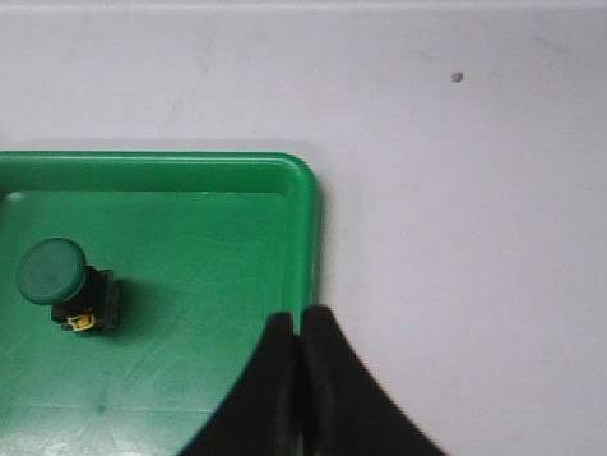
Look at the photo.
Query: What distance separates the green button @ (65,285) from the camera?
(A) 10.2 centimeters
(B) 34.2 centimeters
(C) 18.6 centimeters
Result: B
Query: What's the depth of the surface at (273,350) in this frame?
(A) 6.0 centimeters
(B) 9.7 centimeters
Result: B
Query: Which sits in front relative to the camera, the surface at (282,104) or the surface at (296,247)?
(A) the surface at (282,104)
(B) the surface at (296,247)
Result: B
